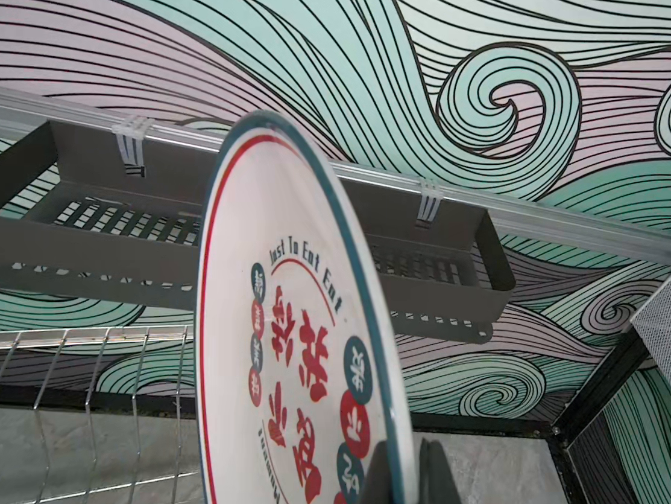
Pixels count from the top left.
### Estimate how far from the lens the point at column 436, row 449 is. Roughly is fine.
Along the camera's viewing axis, the point at column 436, row 449 is 3 in out.

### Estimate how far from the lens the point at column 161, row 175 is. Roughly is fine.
Along the camera's viewing axis, the point at column 161, row 175 is 16 in out.

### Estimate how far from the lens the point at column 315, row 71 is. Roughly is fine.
Along the camera's viewing axis, the point at column 315, row 71 is 15 in out.

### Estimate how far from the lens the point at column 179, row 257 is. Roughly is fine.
Along the camera's viewing axis, the point at column 179, row 257 is 12 in out.

